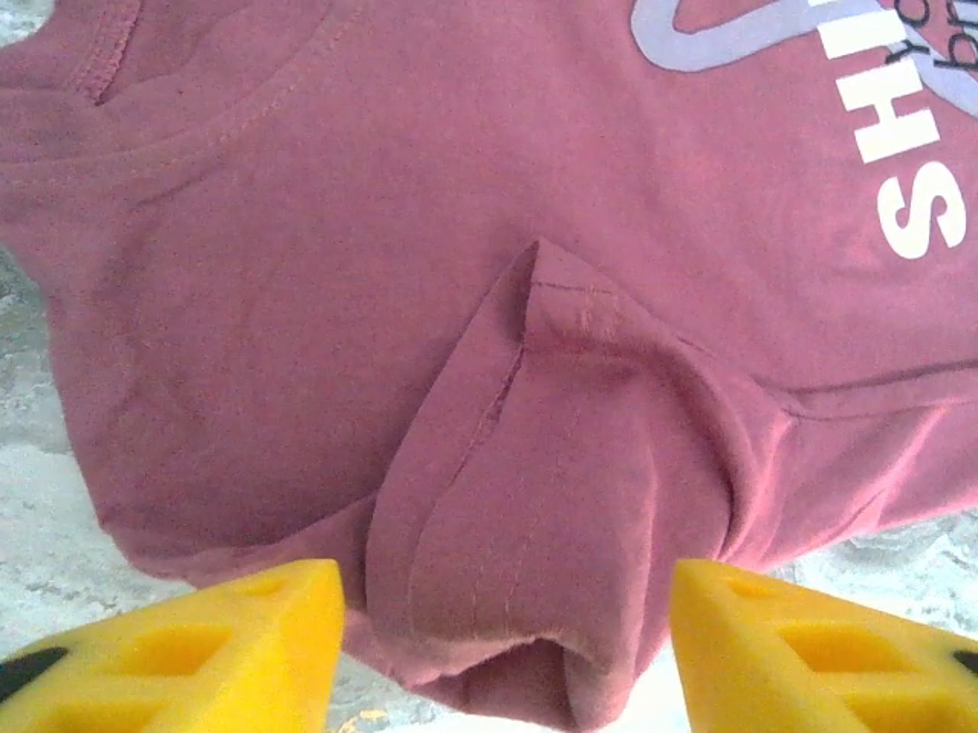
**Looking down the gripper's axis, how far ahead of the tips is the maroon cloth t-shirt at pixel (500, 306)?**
Still 76 mm.

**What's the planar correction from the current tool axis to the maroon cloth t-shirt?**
I'd say 1 mm to the left and 20 mm up.

